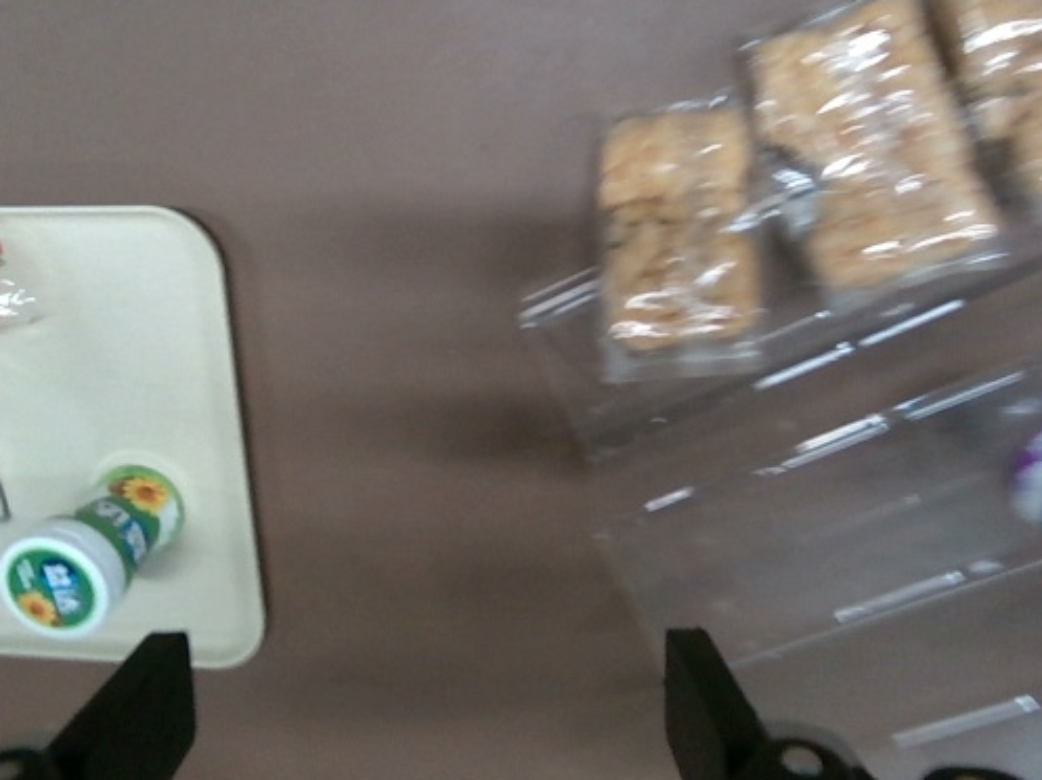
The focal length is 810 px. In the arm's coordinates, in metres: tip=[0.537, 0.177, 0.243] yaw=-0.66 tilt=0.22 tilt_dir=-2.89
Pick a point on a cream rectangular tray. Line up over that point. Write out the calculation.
Cream rectangular tray: pixel (116, 370)
Going straight down, the gripper lands at: (537, 316)
Offset right in the picture ≈ -0.223 m
Offset up in the picture ≈ -0.030 m
Picture right, in the arm's axes = (cos(yaw), sin(yaw)) = (cos(-0.66), sin(-0.66)) = (0.790, -0.613)
Picture up, in the arm's axes = (-sin(yaw), cos(yaw)) = (0.613, 0.790)
Move = offset right · picture right + offset up · picture up = -0.223 · (0.790, -0.613) + (-0.030) · (0.613, 0.790) = (-0.195, 0.113) m
New position = tip + move = (0.537, 0.177) + (-0.195, 0.113) = (0.342, 0.290) m
Distance to move = √((-0.195)² + 0.113²) = 0.225 m
Lined up already (within 0.02 m)? 0.225 ≥ 0.02, so no
